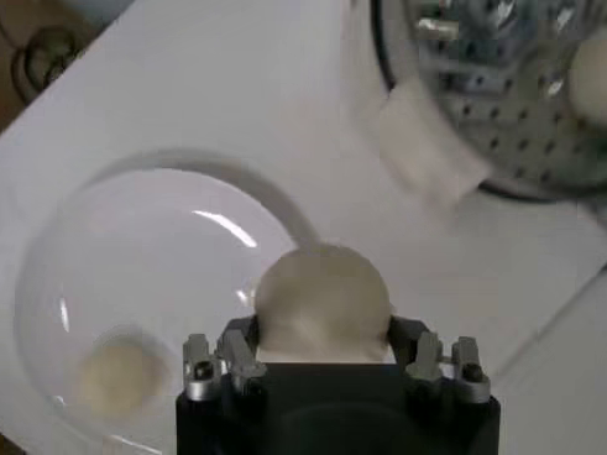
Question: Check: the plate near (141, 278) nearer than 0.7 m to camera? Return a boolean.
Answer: True

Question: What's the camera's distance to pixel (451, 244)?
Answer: Around 0.488 m.

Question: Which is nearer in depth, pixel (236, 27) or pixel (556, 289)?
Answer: Pixel (236, 27).

